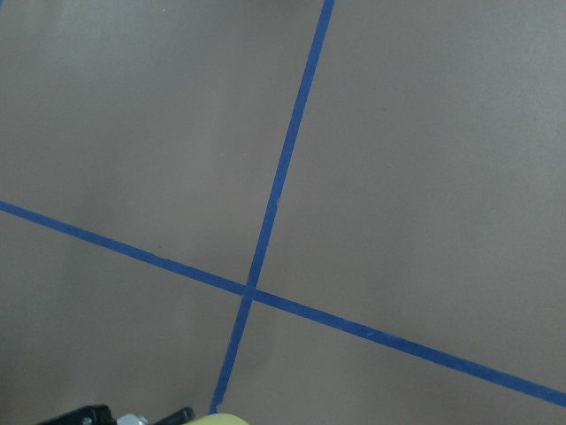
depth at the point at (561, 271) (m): 0.31
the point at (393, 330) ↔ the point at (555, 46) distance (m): 0.26
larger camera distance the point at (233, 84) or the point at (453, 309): point at (233, 84)
